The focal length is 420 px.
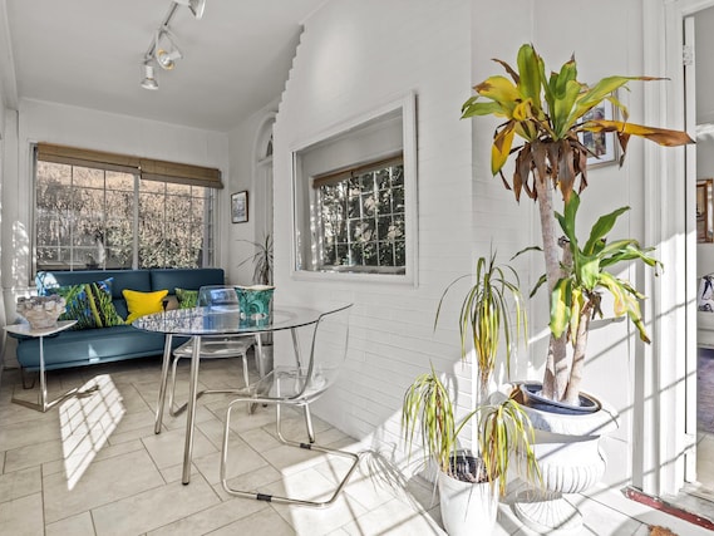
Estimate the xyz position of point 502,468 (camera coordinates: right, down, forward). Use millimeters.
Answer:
(506, 696, 1452)

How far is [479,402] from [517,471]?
1.03 feet

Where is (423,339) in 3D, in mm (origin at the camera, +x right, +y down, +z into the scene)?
(324, 347, 2042)

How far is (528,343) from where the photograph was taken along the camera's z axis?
2114 mm

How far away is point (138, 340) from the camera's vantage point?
3.92m

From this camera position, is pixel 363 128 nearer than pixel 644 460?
No

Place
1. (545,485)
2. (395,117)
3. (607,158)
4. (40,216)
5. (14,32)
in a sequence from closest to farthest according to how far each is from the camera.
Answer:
(545,485) → (607,158) → (395,117) → (14,32) → (40,216)

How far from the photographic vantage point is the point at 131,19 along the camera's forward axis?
2943 millimetres

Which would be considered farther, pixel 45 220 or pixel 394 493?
pixel 45 220

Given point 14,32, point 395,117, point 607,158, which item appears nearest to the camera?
point 607,158

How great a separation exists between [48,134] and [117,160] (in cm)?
63

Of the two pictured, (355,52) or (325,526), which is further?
(355,52)

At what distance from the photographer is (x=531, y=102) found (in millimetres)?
1442

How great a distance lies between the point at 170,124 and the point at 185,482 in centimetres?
433

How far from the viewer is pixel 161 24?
3002 mm

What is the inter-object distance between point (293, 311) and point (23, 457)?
160 cm

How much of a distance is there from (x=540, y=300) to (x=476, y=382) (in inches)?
22.3

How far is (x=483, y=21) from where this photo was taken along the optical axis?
1.85 m

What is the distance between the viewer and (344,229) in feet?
8.53

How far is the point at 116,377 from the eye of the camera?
3.81 metres

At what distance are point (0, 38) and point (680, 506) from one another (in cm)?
475

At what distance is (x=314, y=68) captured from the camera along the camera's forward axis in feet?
9.15

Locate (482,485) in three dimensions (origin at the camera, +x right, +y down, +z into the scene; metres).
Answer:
(0.46, 0.80, 1.54)
